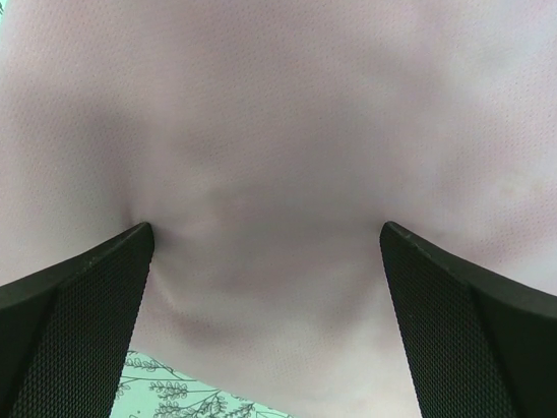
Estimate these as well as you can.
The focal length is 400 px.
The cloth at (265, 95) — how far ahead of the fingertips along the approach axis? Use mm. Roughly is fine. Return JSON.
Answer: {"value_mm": 28}
